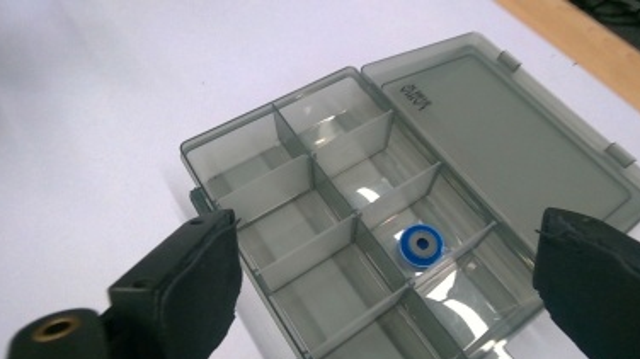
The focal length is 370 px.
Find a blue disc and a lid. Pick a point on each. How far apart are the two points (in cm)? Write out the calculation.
Blue disc: at (421, 240), depth ~ 24.1 cm
Lid: at (528, 155), depth ~ 27.8 cm
Offset in the image plane ~ 10.6 cm
Depth offset = 27.8 - 24.1 = 3.7 cm
Straight-line distance = sqrt(offset in the image plane**2 + depth offset**2) = sqrt(10.6**2 + 3.7**2) = 11.2 cm
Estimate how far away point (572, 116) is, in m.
0.295
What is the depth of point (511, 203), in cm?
25.8
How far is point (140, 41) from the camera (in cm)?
32.0
